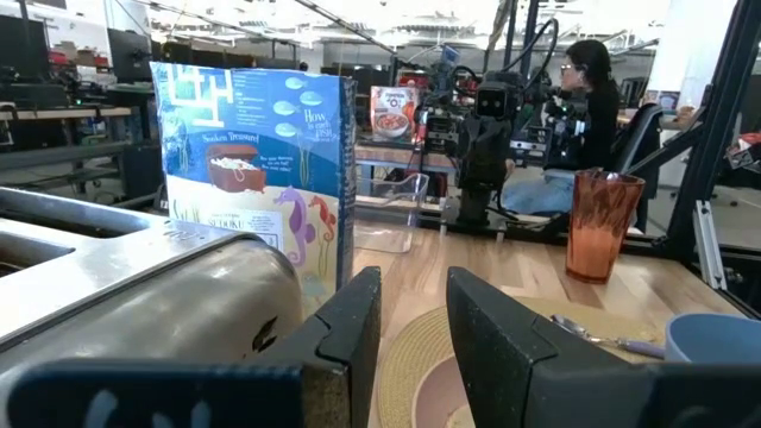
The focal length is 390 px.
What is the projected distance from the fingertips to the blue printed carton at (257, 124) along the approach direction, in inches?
approximately 11.1 inches
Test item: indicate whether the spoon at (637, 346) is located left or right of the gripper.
right
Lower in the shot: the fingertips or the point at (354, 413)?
the point at (354, 413)
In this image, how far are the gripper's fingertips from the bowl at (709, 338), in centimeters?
approximately 39.8 centimeters
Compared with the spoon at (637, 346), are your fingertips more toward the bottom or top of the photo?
top
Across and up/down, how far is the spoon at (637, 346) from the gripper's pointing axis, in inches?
right by 10.6 inches, down by 8.8 inches
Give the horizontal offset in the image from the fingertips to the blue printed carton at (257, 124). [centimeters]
left by 13.2 centimeters
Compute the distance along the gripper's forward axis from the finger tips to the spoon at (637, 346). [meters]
approximately 0.251 meters
